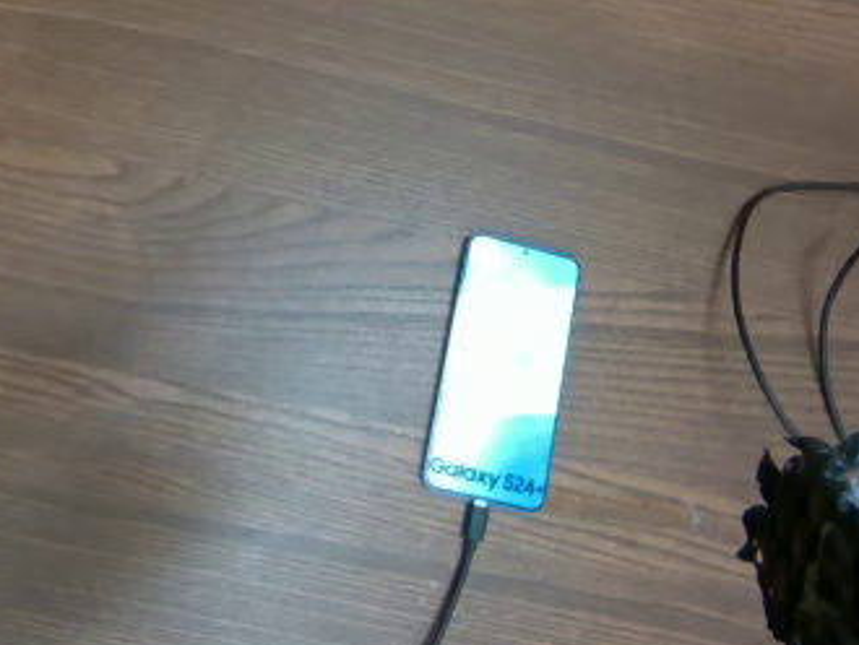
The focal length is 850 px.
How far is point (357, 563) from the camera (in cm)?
48.3
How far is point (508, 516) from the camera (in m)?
0.502
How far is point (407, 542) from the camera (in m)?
0.490
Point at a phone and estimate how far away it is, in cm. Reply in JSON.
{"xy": [493, 438], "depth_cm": 50.3}
